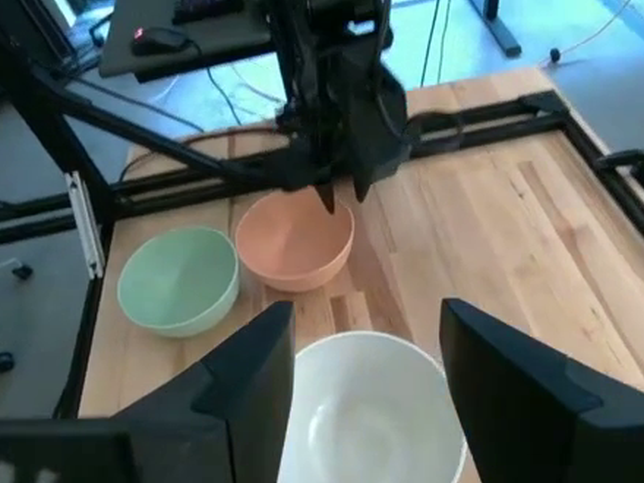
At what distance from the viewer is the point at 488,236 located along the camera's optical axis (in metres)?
0.635

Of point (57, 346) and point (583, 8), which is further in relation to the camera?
point (583, 8)

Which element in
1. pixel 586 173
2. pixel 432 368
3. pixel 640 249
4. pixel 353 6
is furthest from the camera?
pixel 586 173

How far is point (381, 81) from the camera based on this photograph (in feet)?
1.404

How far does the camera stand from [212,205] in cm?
75.0

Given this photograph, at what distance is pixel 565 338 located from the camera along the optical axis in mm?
529

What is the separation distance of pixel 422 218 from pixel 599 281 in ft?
0.769

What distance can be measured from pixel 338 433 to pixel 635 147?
2.045 m

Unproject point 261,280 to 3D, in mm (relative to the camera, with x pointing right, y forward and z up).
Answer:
(-74, 578, -47)

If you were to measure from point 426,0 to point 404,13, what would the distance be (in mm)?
207

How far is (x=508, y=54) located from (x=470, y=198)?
6.993ft

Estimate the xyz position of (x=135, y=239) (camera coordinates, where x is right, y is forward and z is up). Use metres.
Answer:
(-0.286, 0.730, 0.003)

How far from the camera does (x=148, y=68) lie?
96.1 centimetres

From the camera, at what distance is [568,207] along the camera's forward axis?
2.126ft

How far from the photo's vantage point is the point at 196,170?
77.9cm

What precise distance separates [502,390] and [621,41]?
117.94 inches

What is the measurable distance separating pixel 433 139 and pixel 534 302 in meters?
0.320

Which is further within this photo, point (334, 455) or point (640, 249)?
point (640, 249)

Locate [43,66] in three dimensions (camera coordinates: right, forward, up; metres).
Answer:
(-0.341, 0.578, 0.214)

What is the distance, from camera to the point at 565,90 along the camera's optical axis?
2.225 m

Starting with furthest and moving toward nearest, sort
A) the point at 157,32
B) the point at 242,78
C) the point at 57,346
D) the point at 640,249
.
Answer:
the point at 242,78 > the point at 57,346 > the point at 157,32 > the point at 640,249

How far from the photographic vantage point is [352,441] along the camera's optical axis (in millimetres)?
418
